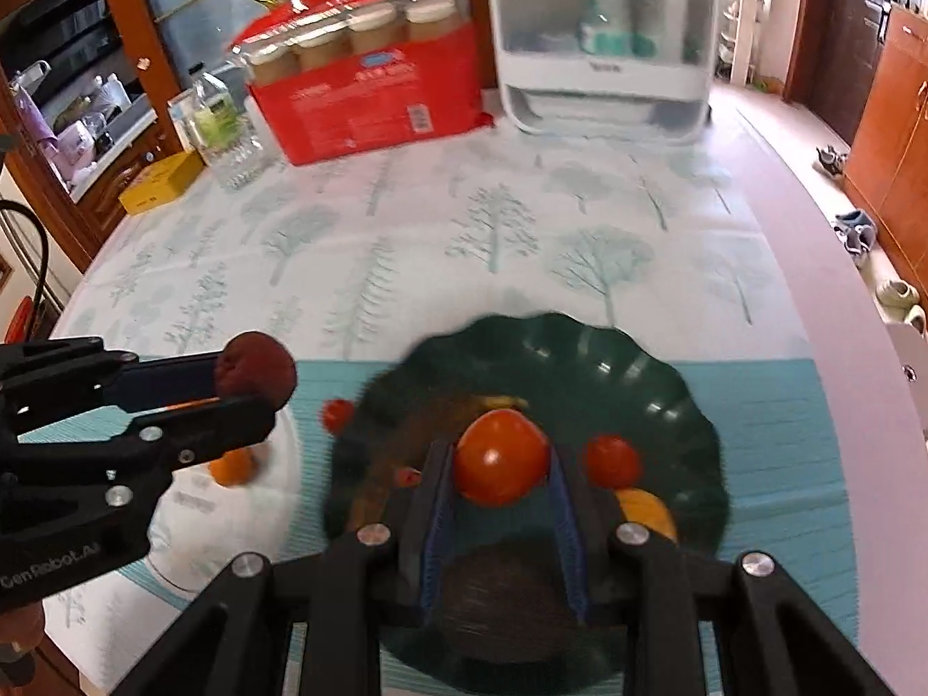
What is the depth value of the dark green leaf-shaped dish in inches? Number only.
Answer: 10.8
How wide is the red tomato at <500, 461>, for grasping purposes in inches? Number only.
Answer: 1.1
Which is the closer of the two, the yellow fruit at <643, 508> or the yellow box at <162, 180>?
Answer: yellow fruit
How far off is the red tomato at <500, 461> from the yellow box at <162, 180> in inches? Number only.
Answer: 30.7
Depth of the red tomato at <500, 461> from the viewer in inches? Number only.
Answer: 4.3
